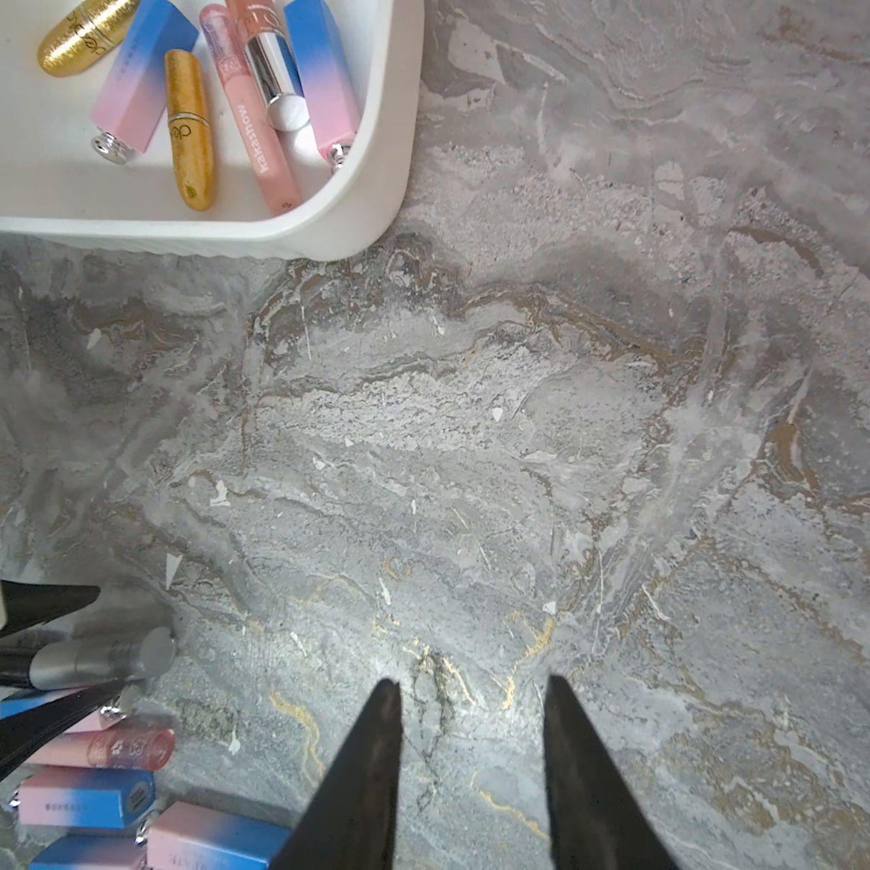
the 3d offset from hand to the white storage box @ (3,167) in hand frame To get to the white storage box: 25.0 cm left, 8.9 cm up and 22.1 cm forward.
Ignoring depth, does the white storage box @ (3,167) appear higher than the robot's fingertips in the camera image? Yes.
